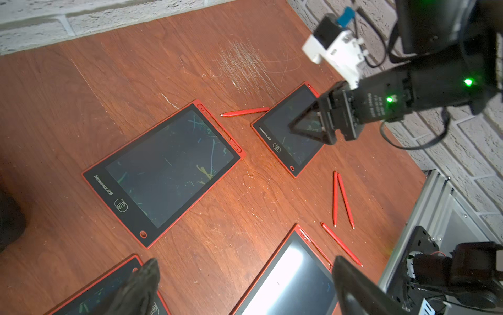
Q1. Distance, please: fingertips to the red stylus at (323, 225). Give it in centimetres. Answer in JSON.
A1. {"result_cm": 30.9}

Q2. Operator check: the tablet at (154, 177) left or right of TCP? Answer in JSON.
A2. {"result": "left"}

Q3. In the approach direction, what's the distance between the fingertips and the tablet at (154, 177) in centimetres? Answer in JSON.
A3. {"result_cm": 18.3}

